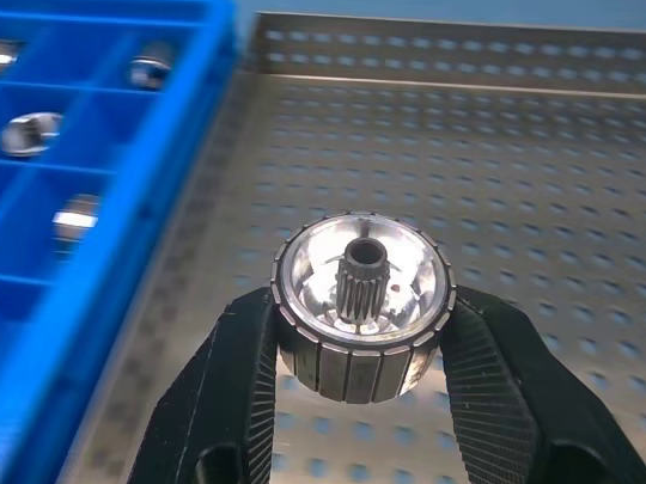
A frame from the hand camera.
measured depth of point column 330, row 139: 29cm
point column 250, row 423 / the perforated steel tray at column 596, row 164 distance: 29cm
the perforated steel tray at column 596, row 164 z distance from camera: 29cm
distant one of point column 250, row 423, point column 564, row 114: point column 564, row 114
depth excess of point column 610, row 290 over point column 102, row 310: 6cm
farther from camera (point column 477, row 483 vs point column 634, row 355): point column 634, row 355
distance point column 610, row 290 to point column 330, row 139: 17cm
